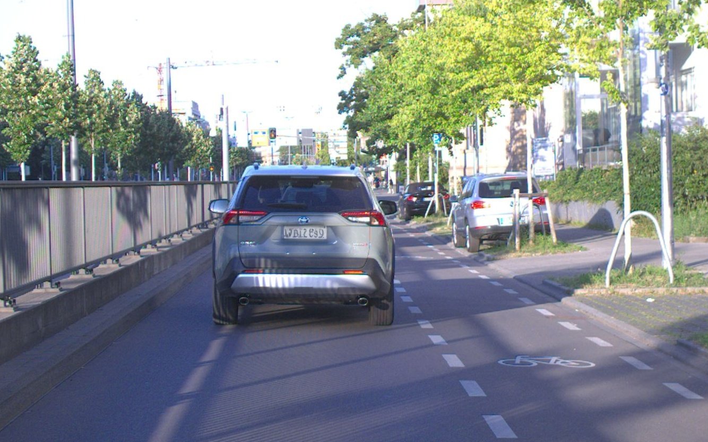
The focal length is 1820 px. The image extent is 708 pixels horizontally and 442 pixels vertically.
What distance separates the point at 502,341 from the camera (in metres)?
16.9

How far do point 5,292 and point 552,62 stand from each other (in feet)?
73.7

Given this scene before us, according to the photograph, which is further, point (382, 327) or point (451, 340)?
point (382, 327)

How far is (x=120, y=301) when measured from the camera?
19507 millimetres

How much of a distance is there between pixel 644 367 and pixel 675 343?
1.94 m

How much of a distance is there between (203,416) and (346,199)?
671cm

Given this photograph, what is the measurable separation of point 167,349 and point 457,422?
502 centimetres

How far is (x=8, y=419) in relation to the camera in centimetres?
1067

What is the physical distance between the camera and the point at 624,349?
53.9ft

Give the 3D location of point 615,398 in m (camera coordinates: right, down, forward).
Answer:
(1.83, 1.23, 12.77)

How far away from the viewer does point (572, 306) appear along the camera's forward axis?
21954mm

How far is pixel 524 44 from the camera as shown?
34.9 meters

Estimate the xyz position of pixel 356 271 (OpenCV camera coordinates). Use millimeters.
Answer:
(20, 475, 17224)

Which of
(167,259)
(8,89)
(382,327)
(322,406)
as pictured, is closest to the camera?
(322,406)

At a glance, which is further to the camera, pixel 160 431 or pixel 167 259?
pixel 167 259

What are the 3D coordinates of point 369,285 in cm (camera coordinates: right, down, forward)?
(15, 61, 1735)

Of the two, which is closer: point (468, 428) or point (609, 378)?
point (468, 428)

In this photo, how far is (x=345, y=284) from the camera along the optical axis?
1732 centimetres

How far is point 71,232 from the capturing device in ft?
56.2

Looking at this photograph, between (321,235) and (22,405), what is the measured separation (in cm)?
659

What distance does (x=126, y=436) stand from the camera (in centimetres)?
1062

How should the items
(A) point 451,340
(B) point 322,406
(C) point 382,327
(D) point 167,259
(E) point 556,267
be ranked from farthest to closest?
1. (E) point 556,267
2. (D) point 167,259
3. (C) point 382,327
4. (A) point 451,340
5. (B) point 322,406

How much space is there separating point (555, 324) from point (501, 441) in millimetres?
8796
